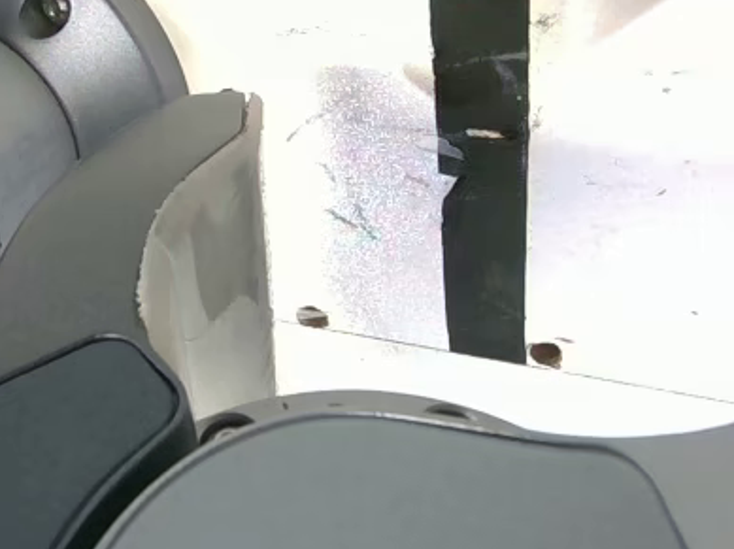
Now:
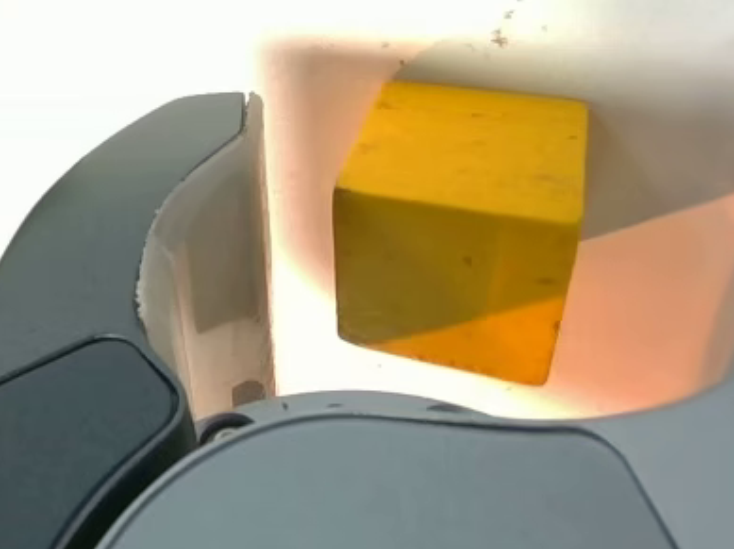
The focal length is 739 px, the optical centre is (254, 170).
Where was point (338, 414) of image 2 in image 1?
on the gripper
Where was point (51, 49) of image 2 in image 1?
out of view
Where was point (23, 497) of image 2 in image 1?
on the gripper
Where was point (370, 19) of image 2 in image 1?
out of view
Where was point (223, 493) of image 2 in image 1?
on the gripper
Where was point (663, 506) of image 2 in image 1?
on the gripper
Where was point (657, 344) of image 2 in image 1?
out of view
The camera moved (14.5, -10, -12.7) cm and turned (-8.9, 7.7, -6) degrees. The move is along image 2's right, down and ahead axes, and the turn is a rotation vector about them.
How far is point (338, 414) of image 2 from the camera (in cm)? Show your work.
In image 1: it moves with the camera, so can't triangulate
Estimated depth: about 6.2 cm
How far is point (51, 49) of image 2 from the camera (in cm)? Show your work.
In image 1: out of view, so can't triangulate
Estimated depth: about 18.5 cm
